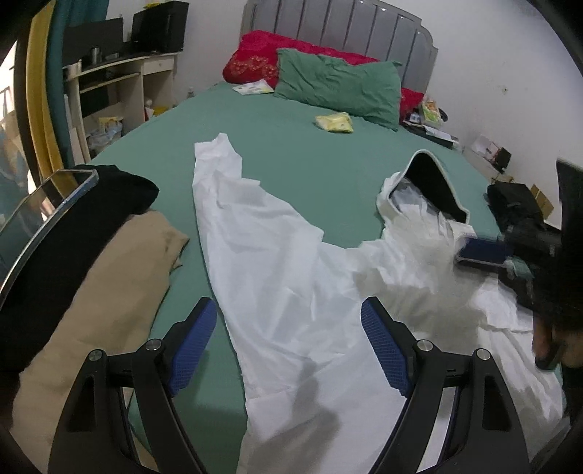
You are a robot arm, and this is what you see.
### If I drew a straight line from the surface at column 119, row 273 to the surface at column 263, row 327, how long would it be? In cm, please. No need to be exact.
13 centimeters.

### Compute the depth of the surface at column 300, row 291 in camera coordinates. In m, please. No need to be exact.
0.21 meters.

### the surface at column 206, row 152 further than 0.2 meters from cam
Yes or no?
Yes.

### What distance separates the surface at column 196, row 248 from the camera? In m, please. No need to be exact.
0.24 meters.

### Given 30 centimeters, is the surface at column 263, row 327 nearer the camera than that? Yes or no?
Yes.

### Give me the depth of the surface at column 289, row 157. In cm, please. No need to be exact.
44 centimeters.

